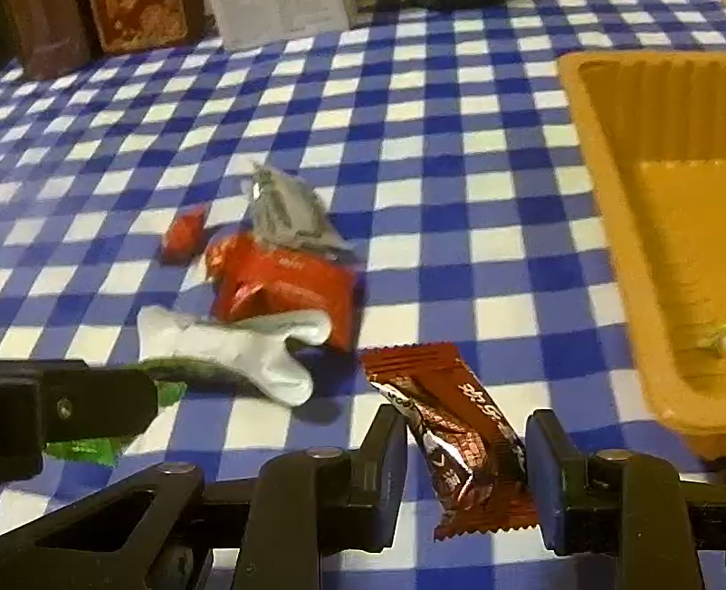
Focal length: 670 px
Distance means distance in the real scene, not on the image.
> how far between the point at (342, 472) and the point at (663, 421)
No need to be exact.
0.12 m
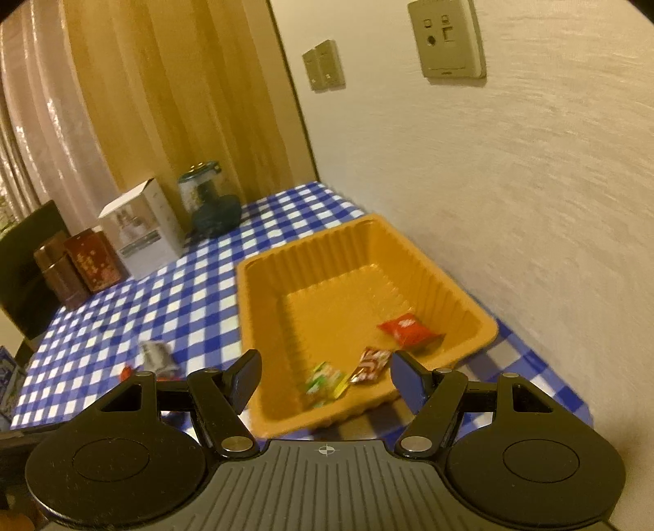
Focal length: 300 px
> how far between the point at (248, 478) and the point at (408, 378)
No need to be exact.
0.08 m
